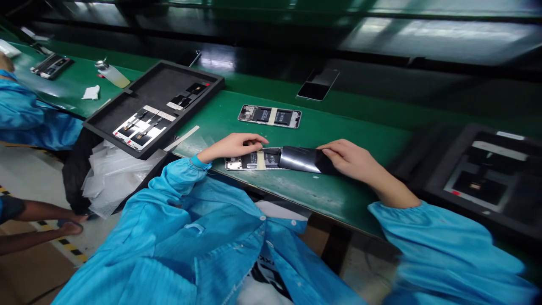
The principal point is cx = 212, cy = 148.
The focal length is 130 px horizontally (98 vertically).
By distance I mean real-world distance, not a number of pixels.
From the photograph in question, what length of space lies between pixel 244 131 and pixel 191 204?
383 millimetres

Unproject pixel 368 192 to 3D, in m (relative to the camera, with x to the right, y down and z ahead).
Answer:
(0.353, 0.133, 0.299)

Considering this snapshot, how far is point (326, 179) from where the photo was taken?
317mm

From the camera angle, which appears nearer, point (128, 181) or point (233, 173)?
point (233, 173)

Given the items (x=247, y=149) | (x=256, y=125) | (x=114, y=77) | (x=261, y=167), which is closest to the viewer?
(x=247, y=149)

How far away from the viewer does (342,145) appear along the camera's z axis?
0.29 metres

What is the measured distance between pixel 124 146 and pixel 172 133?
0.482ft

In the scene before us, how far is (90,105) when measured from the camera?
0.54 metres

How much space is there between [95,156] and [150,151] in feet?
1.38

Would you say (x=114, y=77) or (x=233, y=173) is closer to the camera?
(x=233, y=173)

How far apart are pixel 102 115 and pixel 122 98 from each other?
10.6 centimetres

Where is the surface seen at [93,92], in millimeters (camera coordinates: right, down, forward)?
(-495, -310, 544)

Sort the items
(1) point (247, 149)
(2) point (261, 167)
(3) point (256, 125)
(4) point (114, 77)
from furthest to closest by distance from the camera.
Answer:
(4) point (114, 77) → (3) point (256, 125) → (2) point (261, 167) → (1) point (247, 149)

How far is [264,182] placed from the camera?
1.082 ft

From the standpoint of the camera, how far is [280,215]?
1.532 feet

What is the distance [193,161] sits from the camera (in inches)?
11.90

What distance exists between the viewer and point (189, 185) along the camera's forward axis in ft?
1.21

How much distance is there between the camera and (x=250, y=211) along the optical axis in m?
0.43

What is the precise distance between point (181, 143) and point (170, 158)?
7.7 centimetres

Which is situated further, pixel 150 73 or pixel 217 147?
pixel 150 73

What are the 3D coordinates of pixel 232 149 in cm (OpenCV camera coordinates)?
(4.1, 0.2, 28.1)

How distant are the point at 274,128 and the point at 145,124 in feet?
1.28

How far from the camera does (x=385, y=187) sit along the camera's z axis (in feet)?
0.80
